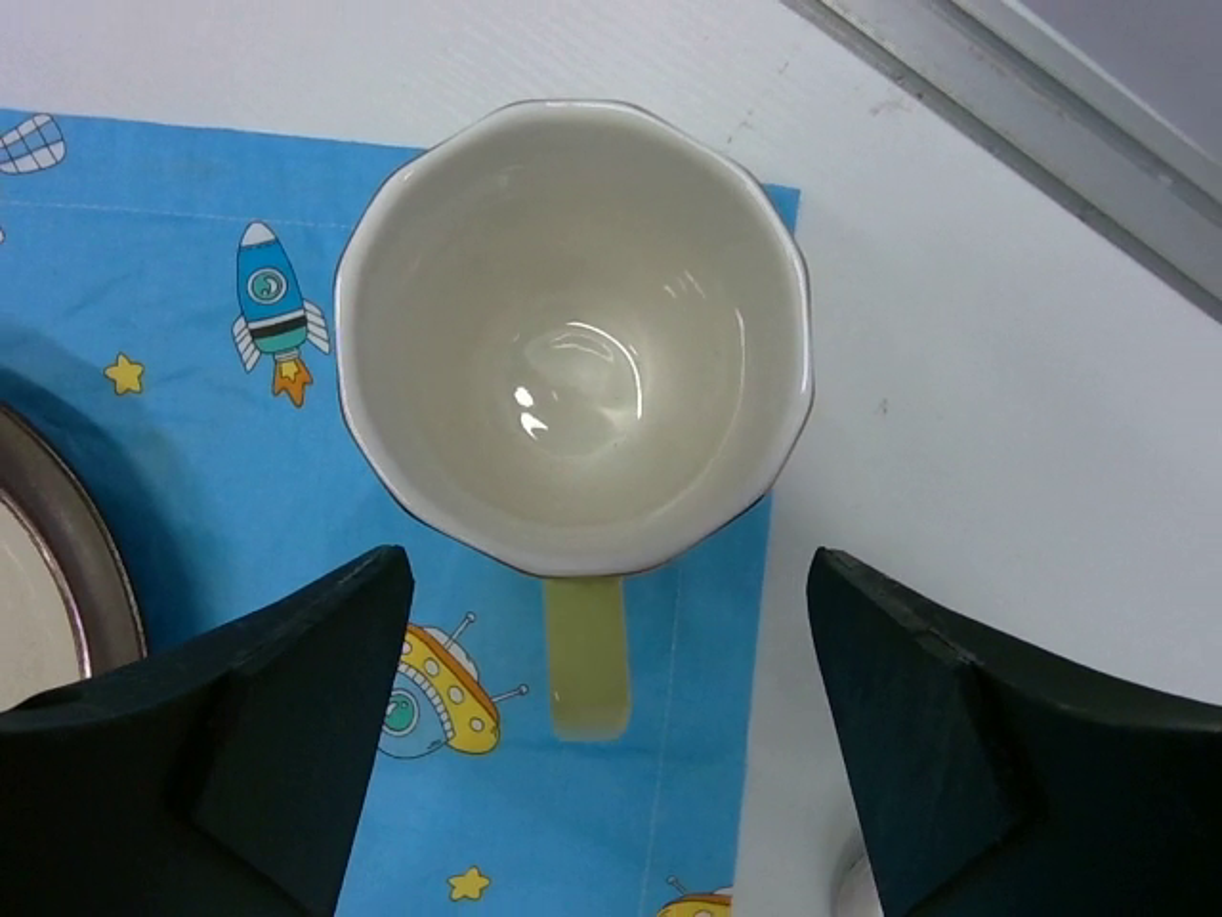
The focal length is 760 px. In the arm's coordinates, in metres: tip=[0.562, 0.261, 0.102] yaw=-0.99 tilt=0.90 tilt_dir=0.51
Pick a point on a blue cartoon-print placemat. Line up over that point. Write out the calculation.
Blue cartoon-print placemat: at (191, 440)
Going straight down, the gripper lands at: (604, 560)
Error right in the picture ≈ -0.122 m
Error up in the picture ≈ 0.031 m
Picture right, in the arm's axes = (cos(yaw), sin(yaw)) = (cos(-0.99), sin(-0.99)) = (0.549, -0.836)
Picture up, in the arm's axes = (-sin(yaw), cos(yaw)) = (0.836, 0.549)
Move = error right × picture right + error up × picture up = -0.122 × (0.549, -0.836) + 0.031 × (0.836, 0.549) = (-0.041, 0.119) m
Target = tip + move = (0.562, 0.261) + (-0.041, 0.119) = (0.521, 0.380) m
Distance to move = √((-0.041)² + 0.119²) = 0.126 m
Lined up to begin with (within 0.02 m)? 0.126 ≥ 0.02, so no
